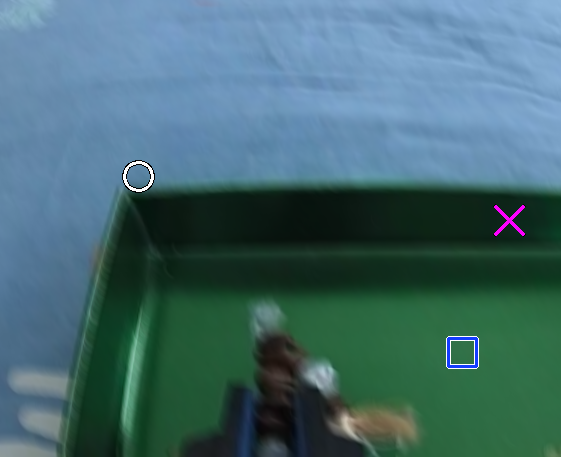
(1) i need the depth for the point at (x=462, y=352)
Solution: 5.4 in
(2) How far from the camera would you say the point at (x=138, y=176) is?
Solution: 7.6 in
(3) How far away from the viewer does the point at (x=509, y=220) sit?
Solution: 5.8 in
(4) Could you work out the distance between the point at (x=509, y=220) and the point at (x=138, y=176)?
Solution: 5.8 in
